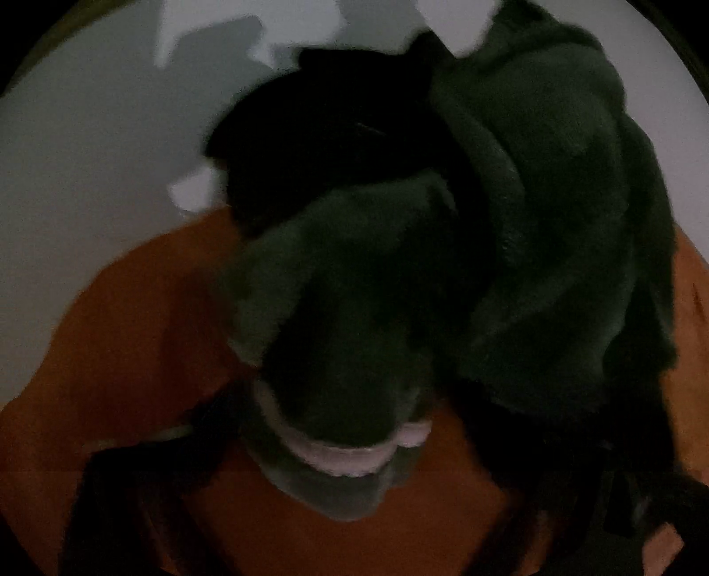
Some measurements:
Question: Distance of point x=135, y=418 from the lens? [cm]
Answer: 15.8 centimetres

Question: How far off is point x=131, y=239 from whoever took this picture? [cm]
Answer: 28.9 centimetres

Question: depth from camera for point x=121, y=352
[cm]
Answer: 18.7 centimetres

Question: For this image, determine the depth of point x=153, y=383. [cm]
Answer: 17.6 centimetres

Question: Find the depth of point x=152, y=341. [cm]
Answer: 19.5 centimetres

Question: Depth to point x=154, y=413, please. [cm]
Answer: 16.3 centimetres

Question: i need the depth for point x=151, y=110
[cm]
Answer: 23.4 centimetres

